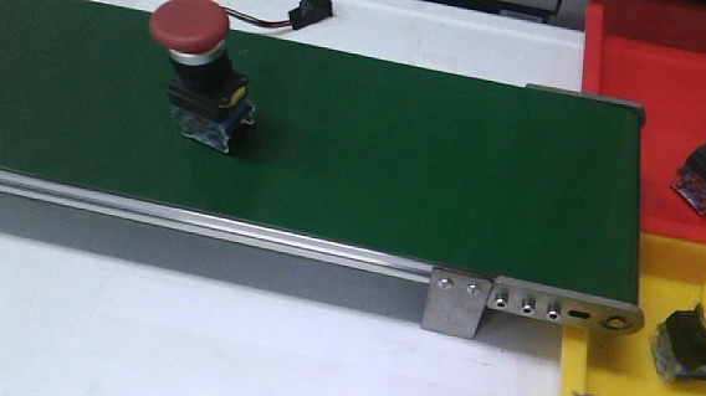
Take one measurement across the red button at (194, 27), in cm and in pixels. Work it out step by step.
Actual size ~ 3.7 cm
Endpoints: (149, 27), (229, 27)
Size in pixels = 229 - 149 = 80 px
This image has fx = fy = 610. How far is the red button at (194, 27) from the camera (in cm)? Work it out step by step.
Distance = focal length * actual size / size in pixels = 610 * 3.7 / 80 = 28.2 cm
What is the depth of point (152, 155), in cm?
35.0
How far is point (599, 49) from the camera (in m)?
0.48
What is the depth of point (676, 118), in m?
0.49
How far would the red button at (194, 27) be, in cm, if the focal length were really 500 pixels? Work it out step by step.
Distance = focal length * actual size / size in pixels = 500 * 3.7 / 80 = 23.1 cm
